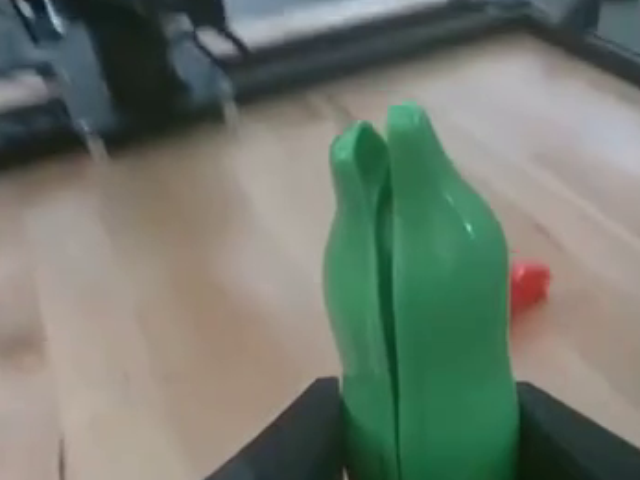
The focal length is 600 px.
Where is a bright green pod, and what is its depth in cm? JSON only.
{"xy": [417, 357], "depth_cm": 8.4}
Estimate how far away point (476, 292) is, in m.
0.08
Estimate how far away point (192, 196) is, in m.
0.41
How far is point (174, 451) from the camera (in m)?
0.27
